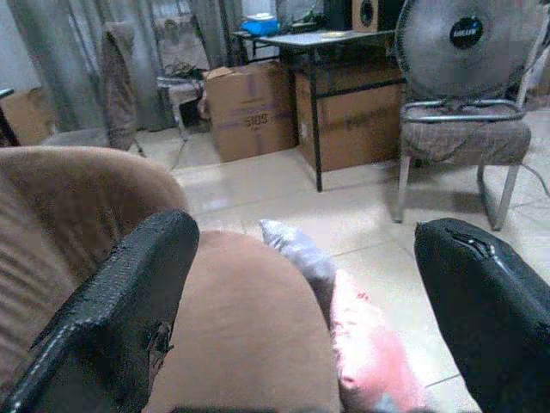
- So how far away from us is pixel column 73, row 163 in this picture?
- 74.5 centimetres.
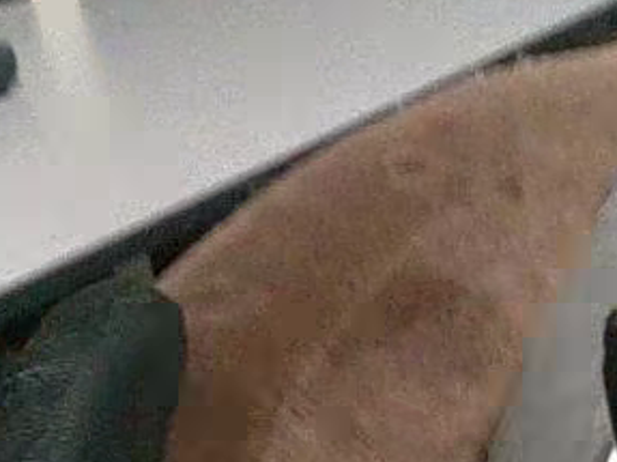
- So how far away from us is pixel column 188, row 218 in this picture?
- 45.9 centimetres.
